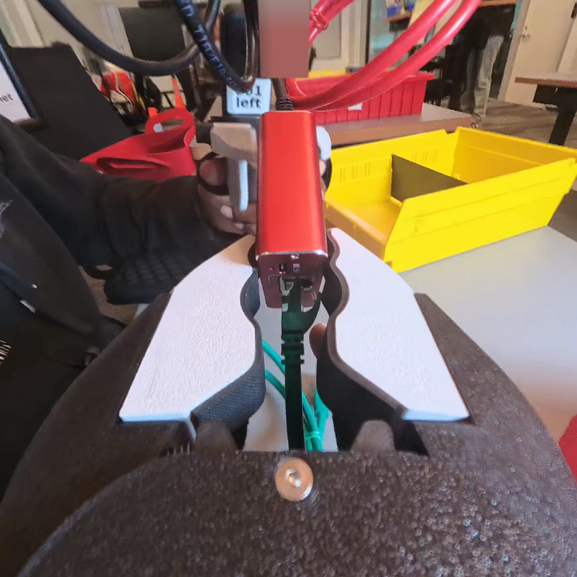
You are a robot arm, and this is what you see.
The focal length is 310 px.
### Quick one: how much further out is pixel (519, 282) than pixel (180, 329)? Tell me briefly.
The difference in camera distance, pixel (519, 282) minus pixel (180, 329), is 10.4 inches.

### How much distance separates the camera from pixel (479, 381)? Tell me briefly.
From where the picture was taken, pixel (479, 381) is about 2.8 inches away.

### Identify whichever of pixel (243, 47) and pixel (489, 396) lies farther from the camera. Tell me briefly.
Between pixel (243, 47) and pixel (489, 396), the object deeper in the scene is pixel (243, 47).

